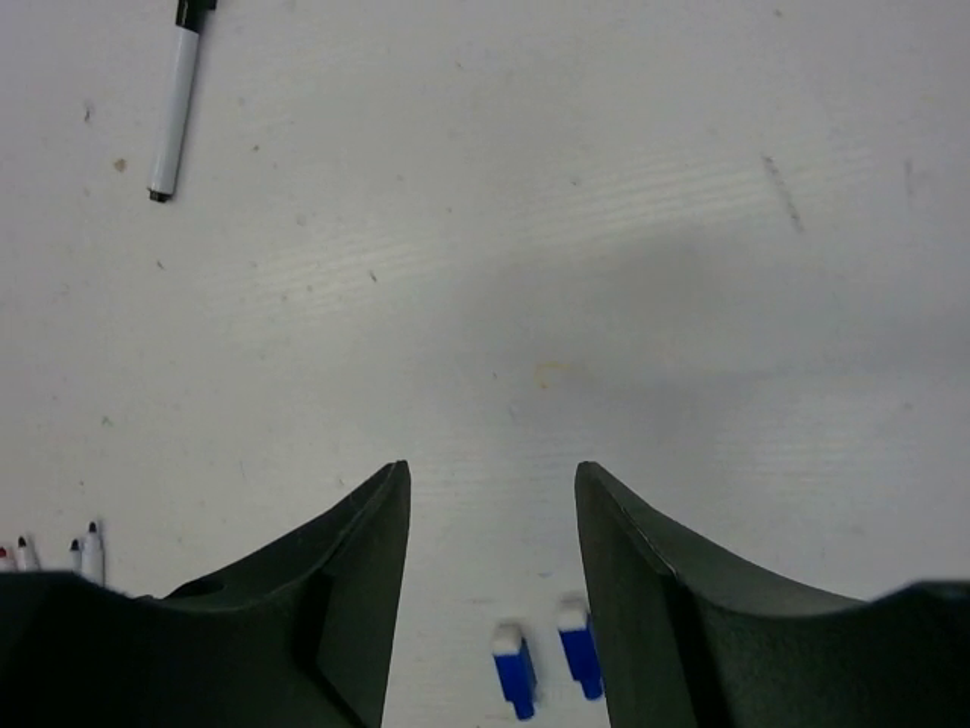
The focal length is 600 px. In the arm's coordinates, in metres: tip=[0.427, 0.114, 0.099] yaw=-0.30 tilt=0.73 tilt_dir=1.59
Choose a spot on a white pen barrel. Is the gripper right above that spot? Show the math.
White pen barrel: at (187, 38)
Spot straight below the gripper: (556, 377)
Error right in the image ≈ -0.148 m
Error up in the image ≈ 0.133 m
Image right, in the arm's axes = (cos(yaw), sin(yaw)) = (cos(-0.30), sin(-0.30)) = (0.955, -0.296)
Image up, in the arm's axes = (-sin(yaw), cos(yaw)) = (0.296, 0.955)
Move = error right × image right + error up × image up = -0.148 × (0.955, -0.296) + 0.133 × (0.296, 0.955) = (-0.102, 0.171) m
Target = tip + move = (0.427, 0.114) + (-0.102, 0.171) = (0.325, 0.285) m
Length of the move = √((-0.102)² + 0.171²) = 0.199 m
Lined up (within 0.02 m)? 0.199 ≥ 0.02, so no
